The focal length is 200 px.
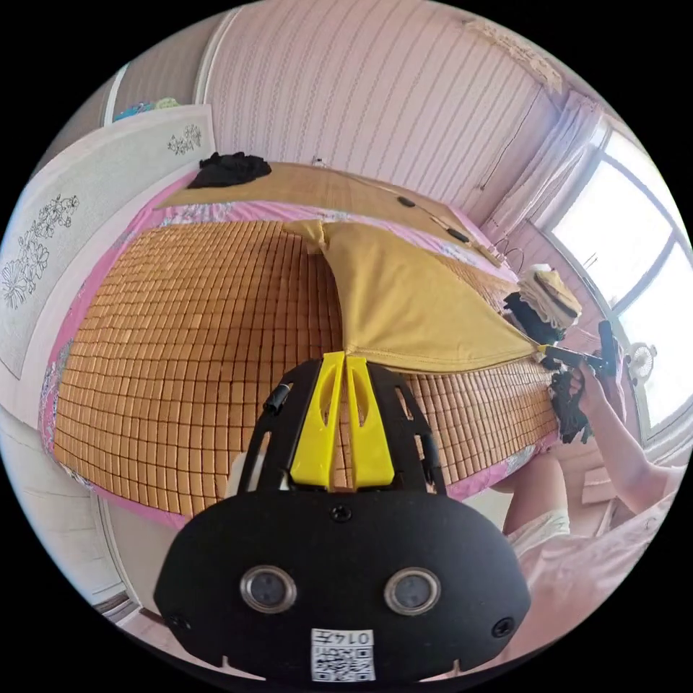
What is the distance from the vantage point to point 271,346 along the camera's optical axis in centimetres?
37.2

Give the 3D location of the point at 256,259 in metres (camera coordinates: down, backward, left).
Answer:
(-0.251, -0.482, 0.254)

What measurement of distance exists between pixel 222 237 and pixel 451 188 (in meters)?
1.867

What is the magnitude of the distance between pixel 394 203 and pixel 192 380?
129.9 cm

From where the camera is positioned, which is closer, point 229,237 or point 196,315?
point 196,315

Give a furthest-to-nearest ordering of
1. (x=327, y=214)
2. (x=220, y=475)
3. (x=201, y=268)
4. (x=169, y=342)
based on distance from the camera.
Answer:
(x=327, y=214) → (x=201, y=268) → (x=169, y=342) → (x=220, y=475)

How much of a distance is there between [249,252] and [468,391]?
2.272ft

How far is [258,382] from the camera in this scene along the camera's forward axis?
0.335 meters

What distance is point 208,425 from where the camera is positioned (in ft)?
0.897

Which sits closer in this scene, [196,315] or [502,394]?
[196,315]

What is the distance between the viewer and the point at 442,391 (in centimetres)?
43.4

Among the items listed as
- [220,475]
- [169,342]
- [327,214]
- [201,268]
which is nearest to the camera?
[220,475]

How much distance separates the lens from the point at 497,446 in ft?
1.333

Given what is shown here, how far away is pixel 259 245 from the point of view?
1.676ft

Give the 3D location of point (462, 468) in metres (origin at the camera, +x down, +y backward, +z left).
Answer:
(0.250, -0.357, -0.241)

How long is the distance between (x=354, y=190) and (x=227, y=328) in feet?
3.674

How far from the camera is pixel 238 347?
13.86 inches

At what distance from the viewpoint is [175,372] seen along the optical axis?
29.1 centimetres

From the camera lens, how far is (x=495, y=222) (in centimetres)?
139.5

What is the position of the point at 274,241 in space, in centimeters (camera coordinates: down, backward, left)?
(-33.5, -53.4, 22.9)

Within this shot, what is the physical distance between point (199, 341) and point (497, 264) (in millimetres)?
1502

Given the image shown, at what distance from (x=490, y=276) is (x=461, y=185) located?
3.810 feet

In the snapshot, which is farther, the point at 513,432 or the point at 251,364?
the point at 513,432
